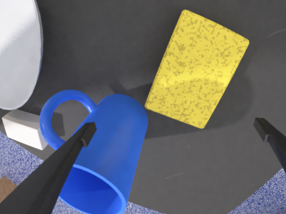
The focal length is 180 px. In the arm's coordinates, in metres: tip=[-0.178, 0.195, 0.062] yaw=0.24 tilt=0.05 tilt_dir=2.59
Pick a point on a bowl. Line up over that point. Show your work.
Bowl: pixel (6, 50)
Going straight down, the gripper lands at: (176, 82)
Error right in the image ≈ -0.229 m
Error up in the image ≈ 0.058 m
Image right, in the arm's axes = (cos(yaw), sin(yaw)) = (cos(0.24), sin(0.24)) = (0.971, 0.238)
Image up, in the arm's axes = (-sin(yaw), cos(yaw)) = (-0.238, 0.971)
Move = error right * image right + error up * image up = -0.229 * (0.971, 0.238) + 0.058 * (-0.238, 0.971) = (-0.236, 0.002) m
Goal = tip + move = (-0.178, 0.195) + (-0.236, 0.002) = (-0.414, 0.197) m
Length of the move = sqrt((-0.236)^2 + 0.002^2) = 0.236 m
Already lined up (within 0.02 m)? 0.236 >= 0.02, so no
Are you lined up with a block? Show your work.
Block: pixel (24, 128)
Going straight down, the gripper lands at: (176, 82)
Error right in the image ≈ -0.206 m
Error up in the image ≈ -0.050 m
Image right, in the arm's axes = (cos(yaw), sin(yaw)) = (cos(0.24), sin(0.24)) = (0.971, 0.238)
Image up, in the arm's axes = (-sin(yaw), cos(yaw)) = (-0.238, 0.971)
Move = error right * image right + error up * image up = -0.206 * (0.971, 0.238) + (-0.050) * (-0.238, 0.971) = (-0.188, -0.098) m
Goal = tip + move = (-0.178, 0.195) + (-0.188, -0.098) = (-0.366, 0.097) m
Length of the move = sqrt((-0.188)^2 + (-0.098)^2) = 0.212 m
Lined up (within 0.02 m)? 0.212 >= 0.02, so no
